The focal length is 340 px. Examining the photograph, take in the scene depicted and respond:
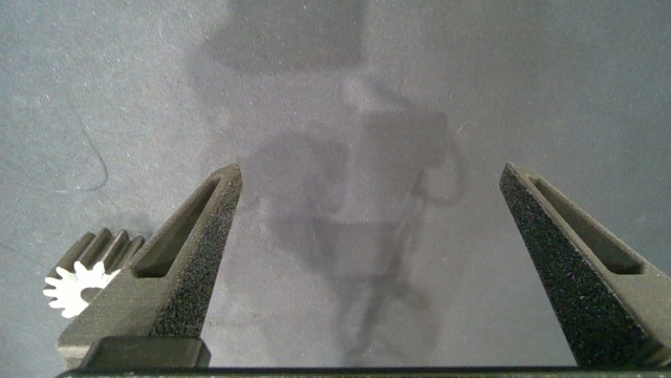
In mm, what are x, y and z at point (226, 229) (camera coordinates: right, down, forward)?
(-37, 13, 112)

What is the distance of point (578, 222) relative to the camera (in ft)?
0.31

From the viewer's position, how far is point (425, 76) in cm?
18.0

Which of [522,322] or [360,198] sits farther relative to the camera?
[522,322]

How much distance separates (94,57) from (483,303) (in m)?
0.31

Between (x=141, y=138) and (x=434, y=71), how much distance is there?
15.8 centimetres

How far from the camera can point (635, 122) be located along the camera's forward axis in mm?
211

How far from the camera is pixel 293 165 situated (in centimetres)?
19.6

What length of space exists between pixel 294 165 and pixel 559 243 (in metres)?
0.14

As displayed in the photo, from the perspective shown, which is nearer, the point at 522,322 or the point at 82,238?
the point at 82,238

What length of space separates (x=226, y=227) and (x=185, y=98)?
9.2 centimetres

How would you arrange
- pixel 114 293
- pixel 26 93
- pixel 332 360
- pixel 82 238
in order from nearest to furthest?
pixel 114 293 < pixel 26 93 < pixel 82 238 < pixel 332 360

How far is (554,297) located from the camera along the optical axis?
0.310ft

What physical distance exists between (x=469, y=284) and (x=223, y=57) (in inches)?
9.15

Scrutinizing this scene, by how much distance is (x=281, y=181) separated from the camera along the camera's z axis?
200 millimetres

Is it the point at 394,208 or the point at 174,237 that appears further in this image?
the point at 394,208

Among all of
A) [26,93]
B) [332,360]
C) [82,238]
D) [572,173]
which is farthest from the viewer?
[332,360]

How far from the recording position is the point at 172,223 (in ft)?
0.30

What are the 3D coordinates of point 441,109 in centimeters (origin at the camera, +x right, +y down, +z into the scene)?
(5.7, -4.5, 19.1)

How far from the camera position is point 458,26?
0.17 meters

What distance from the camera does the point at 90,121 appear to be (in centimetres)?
17.0

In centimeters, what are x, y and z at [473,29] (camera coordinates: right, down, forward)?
(6.7, -8.1, 17.1)

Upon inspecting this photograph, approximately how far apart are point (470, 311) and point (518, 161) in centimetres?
13.8
